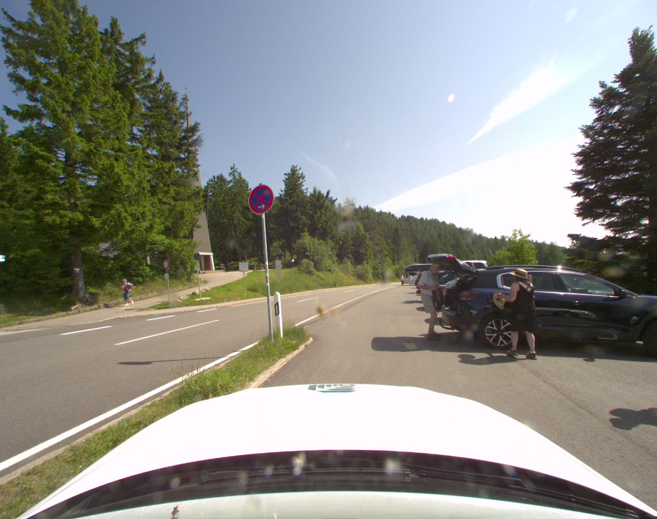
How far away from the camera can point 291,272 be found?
41269 millimetres

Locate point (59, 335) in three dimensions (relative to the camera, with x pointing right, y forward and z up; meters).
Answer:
(-8.02, 8.46, -2.25)

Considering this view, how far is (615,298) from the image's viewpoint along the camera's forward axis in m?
5.37

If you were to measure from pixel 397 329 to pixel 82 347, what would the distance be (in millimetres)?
7646

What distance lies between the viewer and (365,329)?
7.98 m

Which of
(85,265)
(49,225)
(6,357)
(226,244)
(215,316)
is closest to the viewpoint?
(6,357)

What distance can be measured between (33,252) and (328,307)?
67.7 feet

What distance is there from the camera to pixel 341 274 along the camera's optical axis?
59.3m

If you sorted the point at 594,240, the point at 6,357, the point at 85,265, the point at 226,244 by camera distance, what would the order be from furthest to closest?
the point at 226,244 > the point at 85,265 > the point at 594,240 > the point at 6,357

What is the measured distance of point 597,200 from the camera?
40.7 feet

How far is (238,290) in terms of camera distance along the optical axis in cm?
2553

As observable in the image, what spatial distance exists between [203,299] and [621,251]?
74.0ft

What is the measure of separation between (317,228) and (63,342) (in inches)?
2054

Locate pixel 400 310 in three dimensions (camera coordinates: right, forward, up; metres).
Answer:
(2.95, 11.79, -2.09)

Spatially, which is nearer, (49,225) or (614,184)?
(614,184)

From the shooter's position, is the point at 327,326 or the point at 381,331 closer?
the point at 381,331

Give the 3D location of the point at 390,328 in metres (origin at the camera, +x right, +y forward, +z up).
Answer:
(1.74, 8.04, -1.92)

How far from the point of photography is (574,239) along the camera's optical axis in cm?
1335

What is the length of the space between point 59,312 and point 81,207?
5.85m

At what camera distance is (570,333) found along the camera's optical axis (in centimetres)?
550

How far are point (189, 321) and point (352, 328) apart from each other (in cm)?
641

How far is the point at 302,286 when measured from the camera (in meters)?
36.2

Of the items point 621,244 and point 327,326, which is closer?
point 327,326
